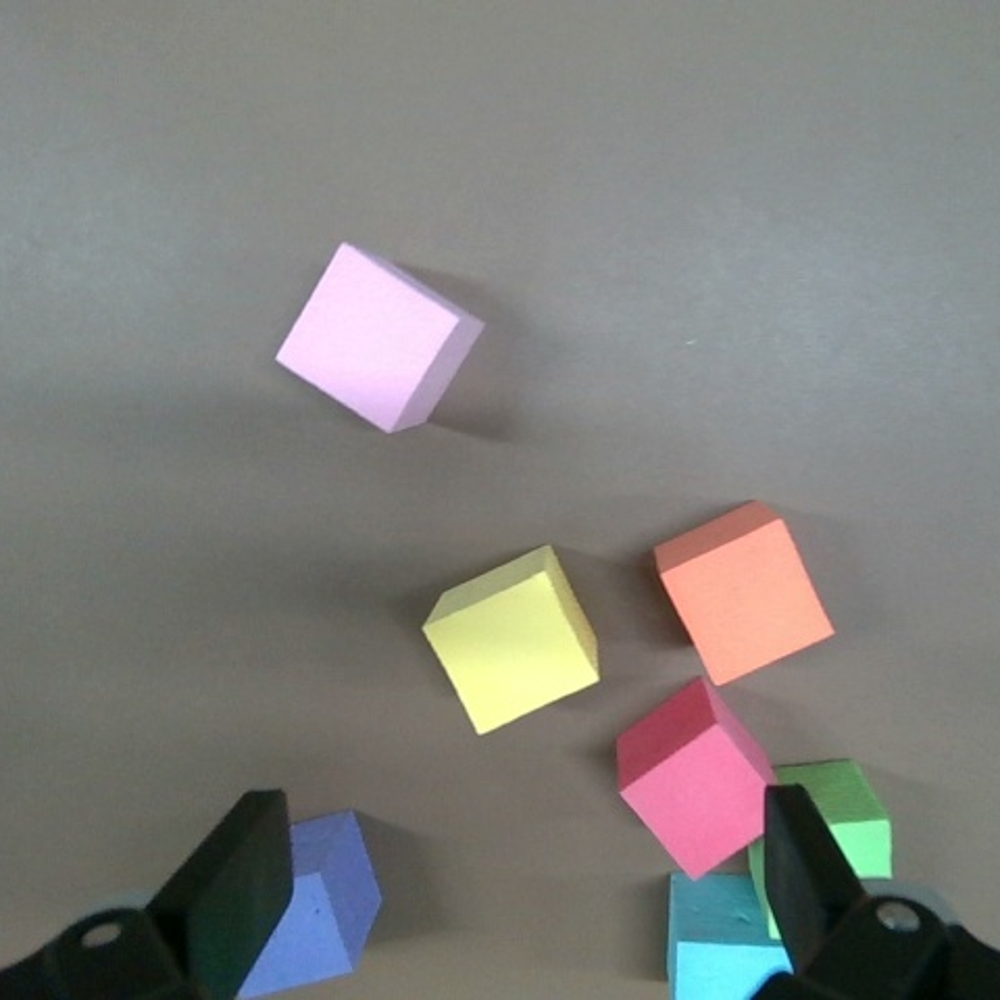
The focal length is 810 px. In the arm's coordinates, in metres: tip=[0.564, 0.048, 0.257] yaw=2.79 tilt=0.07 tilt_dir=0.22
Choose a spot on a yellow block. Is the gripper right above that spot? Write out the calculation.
Yellow block: at (509, 634)
Spot straight below the gripper: (586, 539)
Error right in the image ≈ -0.034 m
Error up in the image ≈ -0.033 m
Image right, in the arm's axes = (cos(yaw), sin(yaw)) = (cos(2.79), sin(2.79)) = (-0.939, 0.344)
Image up, in the arm's axes = (-sin(yaw), cos(yaw)) = (-0.344, -0.939)
Move = error right × image right + error up × image up = -0.034 × (-0.939, 0.344) + (-0.033) × (-0.344, -0.939) = (0.043, 0.019) m
New position = tip + move = (0.564, 0.048) + (0.043, 0.019) = (0.607, 0.067) m
Length of the move = √(0.043² + 0.019²) = 0.047 m
Lined up (within 0.02 m)? 0.047 ≥ 0.02, so no
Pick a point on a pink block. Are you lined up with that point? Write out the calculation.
Pink block: at (380, 342)
Spot straight below the gripper: (586, 539)
Error right in the image ≈ -0.085 m
Error up in the image ≈ 0.100 m
Image right, in the arm's axes = (cos(yaw), sin(yaw)) = (cos(2.79), sin(2.79)) = (-0.939, 0.344)
Image up, in the arm's axes = (-sin(yaw), cos(yaw)) = (-0.344, -0.939)
Move = error right × image right + error up × image up = -0.085 × (-0.939, 0.344) + 0.100 × (-0.344, -0.939) = (0.045, -0.123) m
New position = tip + move = (0.564, 0.048) + (0.045, -0.123) = (0.609, -0.075) m
Length of the move = √(0.045² + (-0.123)²) = 0.131 m
Lined up (within 0.02 m)? 0.131 ≥ 0.02, so no
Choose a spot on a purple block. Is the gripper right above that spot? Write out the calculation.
Purple block: at (315, 946)
Spot straight below the gripper: (586, 539)
Error right in the image ≈ -0.136 m
Error up in the image ≈ -0.197 m
Image right, in the arm's axes = (cos(yaw), sin(yaw)) = (cos(2.79), sin(2.79)) = (-0.939, 0.344)
Image up, in the arm's axes = (-sin(yaw), cos(yaw)) = (-0.344, -0.939)
Move = error right × image right + error up × image up = -0.136 × (-0.939, 0.344) + (-0.197) × (-0.344, -0.939) = (0.195, 0.138) m
New position = tip + move = (0.564, 0.048) + (0.195, 0.138) = (0.759, 0.186) m
Length of the move = √(0.195² + 0.138²) = 0.239 m
Lined up (within 0.02 m)? 0.239 ≥ 0.02, so no
